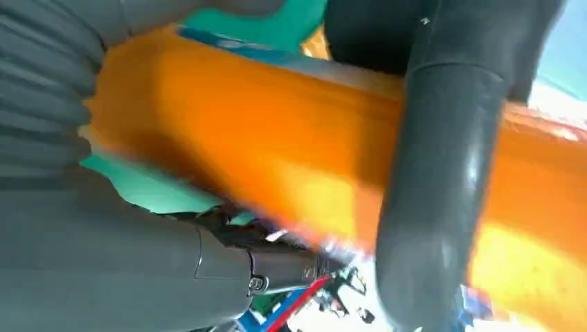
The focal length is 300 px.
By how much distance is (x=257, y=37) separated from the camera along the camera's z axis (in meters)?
0.359

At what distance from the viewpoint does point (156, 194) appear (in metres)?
0.409

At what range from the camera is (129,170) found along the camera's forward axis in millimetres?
346

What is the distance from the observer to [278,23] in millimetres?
368
